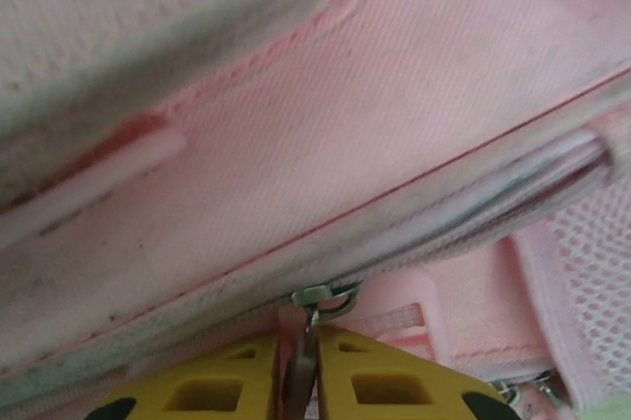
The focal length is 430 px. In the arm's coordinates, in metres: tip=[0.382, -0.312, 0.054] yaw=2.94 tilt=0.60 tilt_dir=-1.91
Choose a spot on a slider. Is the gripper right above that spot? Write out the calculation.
Slider: pixel (325, 296)
Spot straight below the gripper: (300, 353)
Gap right in the picture ≈ 0.004 m
Gap up in the picture ≈ 0.013 m
Picture right, in the arm's axes = (cos(yaw), sin(yaw)) = (cos(2.94), sin(2.94)) = (-0.980, 0.200)
Picture up, in the arm's axes = (-sin(yaw), cos(yaw)) = (-0.200, -0.980)
Move = gap right × picture right + gap up × picture up = 0.004 × (-0.980, 0.200) + 0.013 × (-0.200, -0.980) = (-0.007, -0.012) m
Target = tip + move = (0.382, -0.312) + (-0.007, -0.012) = (0.375, -0.324) m
Length of the move = √((-0.007)² + (-0.012)²) = 0.014 m
Lined up (within 0.02 m)? 0.014 < 0.02, so yes
